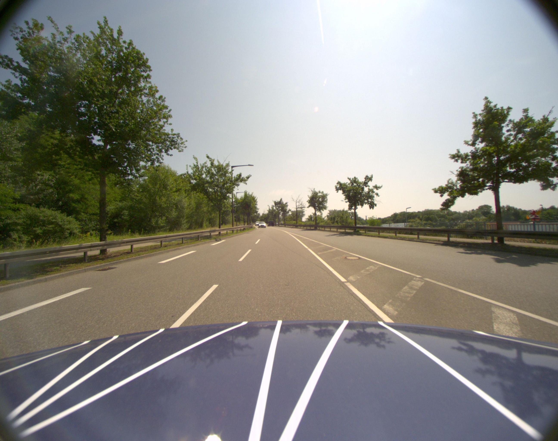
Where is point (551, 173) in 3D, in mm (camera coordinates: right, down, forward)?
(10946, -1964, 7910)

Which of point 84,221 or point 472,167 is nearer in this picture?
point 472,167

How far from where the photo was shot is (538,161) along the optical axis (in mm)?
8263

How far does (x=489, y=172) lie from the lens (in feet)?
30.2

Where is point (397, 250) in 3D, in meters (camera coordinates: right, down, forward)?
(5.93, 1.41, 9.87)

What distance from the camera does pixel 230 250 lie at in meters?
11.5

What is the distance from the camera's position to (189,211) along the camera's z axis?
25774mm

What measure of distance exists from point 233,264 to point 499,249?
1128 centimetres

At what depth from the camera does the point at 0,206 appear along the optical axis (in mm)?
10880

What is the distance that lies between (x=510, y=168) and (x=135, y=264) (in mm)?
18090

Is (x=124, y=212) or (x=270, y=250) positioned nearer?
(x=270, y=250)

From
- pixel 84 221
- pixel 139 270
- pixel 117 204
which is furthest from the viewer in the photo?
pixel 117 204

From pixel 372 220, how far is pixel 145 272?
24.0m

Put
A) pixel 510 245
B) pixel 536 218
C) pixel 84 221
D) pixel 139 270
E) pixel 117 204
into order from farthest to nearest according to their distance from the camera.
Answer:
pixel 536 218
pixel 117 204
pixel 84 221
pixel 510 245
pixel 139 270

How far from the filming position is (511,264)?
643 centimetres

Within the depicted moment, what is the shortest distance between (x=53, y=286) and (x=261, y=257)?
21.9 feet

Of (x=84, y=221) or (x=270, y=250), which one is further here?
(x=84, y=221)

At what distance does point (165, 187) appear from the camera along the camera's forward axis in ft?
67.5

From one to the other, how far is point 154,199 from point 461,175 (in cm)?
2500

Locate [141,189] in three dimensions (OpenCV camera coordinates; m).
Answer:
(-13.66, -3.24, 19.32)

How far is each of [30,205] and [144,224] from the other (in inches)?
277

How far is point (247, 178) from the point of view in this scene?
18628 millimetres

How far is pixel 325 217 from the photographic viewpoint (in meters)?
49.0
